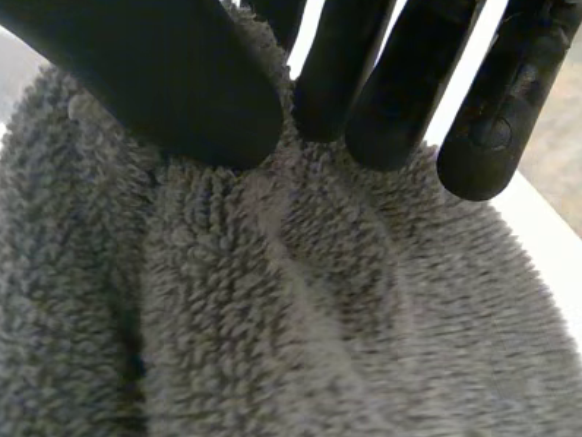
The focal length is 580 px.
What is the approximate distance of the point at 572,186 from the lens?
74.2 centimetres

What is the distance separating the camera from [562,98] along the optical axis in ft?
2.557

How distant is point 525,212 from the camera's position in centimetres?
67.1

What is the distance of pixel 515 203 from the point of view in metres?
0.678

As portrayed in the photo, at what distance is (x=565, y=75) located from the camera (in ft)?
2.576
